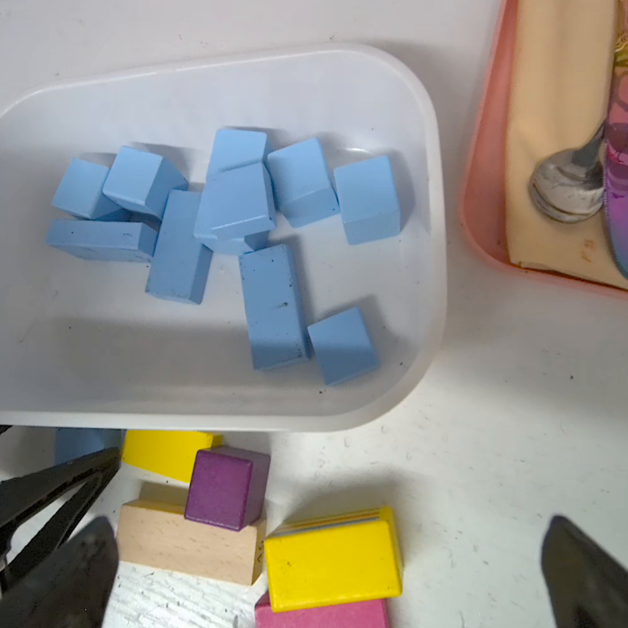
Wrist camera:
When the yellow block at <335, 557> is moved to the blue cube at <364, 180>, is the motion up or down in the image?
up

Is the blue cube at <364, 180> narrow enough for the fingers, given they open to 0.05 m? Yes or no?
yes

